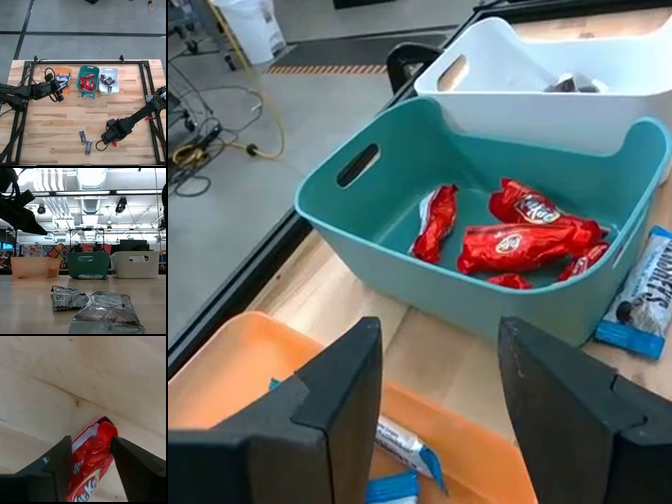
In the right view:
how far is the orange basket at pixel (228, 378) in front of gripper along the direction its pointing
12.1 cm
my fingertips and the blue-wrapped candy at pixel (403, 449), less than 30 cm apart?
Yes
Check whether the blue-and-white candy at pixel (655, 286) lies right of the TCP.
Yes
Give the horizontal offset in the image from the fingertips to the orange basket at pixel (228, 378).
Left 10.8 cm
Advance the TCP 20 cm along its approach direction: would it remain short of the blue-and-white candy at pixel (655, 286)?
No
